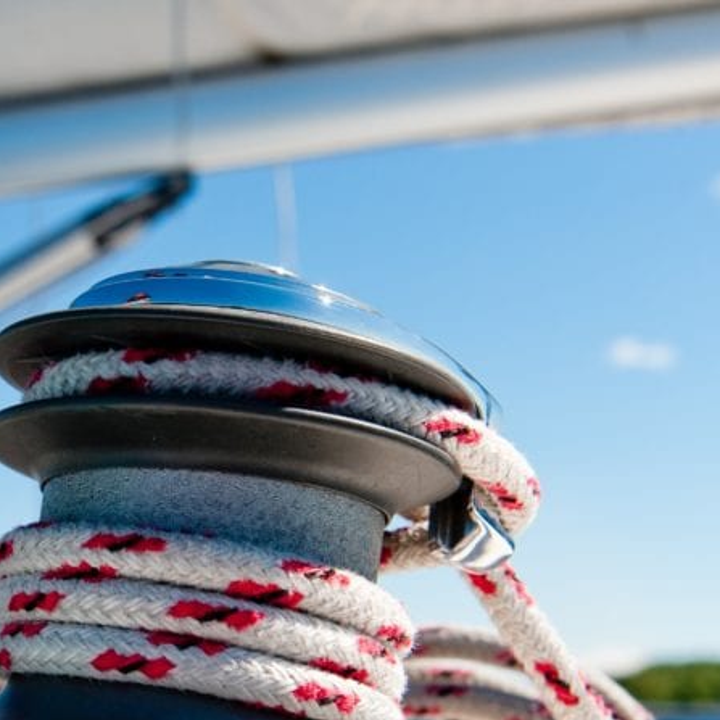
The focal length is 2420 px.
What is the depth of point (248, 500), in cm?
57.7
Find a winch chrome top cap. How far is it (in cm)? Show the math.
Position in the image: (234, 327)
Edge pixels: (2, 332), (482, 387)
Size in the image = √((482 - 2)² + (387 - 332)²) = 483 px
Real size ≈ 11.4 cm
Distance = focal length · real size / size in the image = 2420 · 11.4 / 483 = 57.1 cm
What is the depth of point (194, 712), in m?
0.564
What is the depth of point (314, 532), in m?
0.585
